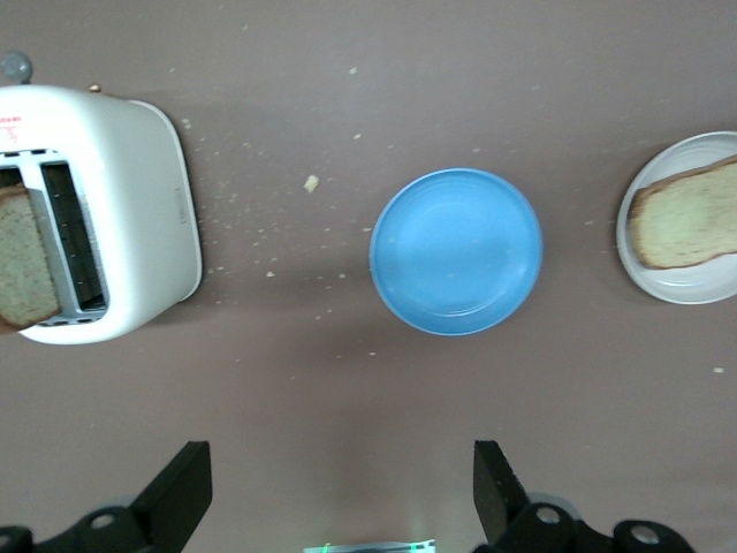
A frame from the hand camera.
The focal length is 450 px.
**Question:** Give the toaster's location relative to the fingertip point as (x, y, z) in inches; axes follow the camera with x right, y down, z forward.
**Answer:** (-8.5, -6.4, 7.9)

